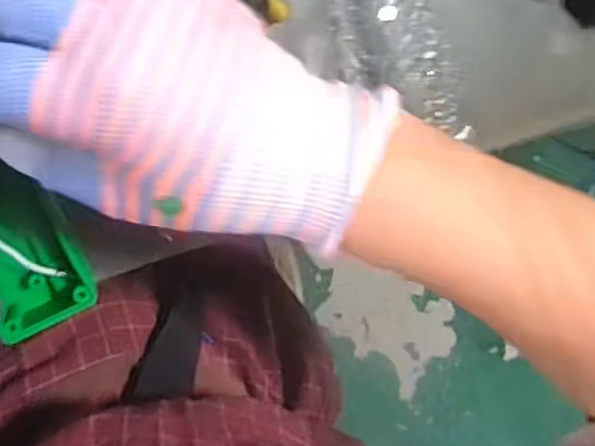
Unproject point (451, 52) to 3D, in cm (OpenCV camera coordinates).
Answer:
(7.1, -8.4, 35.5)

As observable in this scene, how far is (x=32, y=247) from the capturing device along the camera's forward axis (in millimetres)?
289

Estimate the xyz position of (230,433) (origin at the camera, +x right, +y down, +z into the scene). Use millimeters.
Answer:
(-32, 92, 314)

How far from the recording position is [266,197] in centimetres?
20.9

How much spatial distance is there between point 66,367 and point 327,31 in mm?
220

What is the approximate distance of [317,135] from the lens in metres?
0.211

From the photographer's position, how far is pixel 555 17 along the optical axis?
14.49 inches

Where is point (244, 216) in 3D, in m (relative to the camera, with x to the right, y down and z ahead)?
(-0.017, -0.002, 0.211)

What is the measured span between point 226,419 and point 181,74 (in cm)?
19.5

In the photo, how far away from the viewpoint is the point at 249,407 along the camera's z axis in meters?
0.353

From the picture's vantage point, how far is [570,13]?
37.2 centimetres

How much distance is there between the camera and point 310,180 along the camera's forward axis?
0.210 meters

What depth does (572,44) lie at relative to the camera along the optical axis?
378 millimetres

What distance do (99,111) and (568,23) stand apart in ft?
0.914

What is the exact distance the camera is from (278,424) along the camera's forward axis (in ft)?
1.170
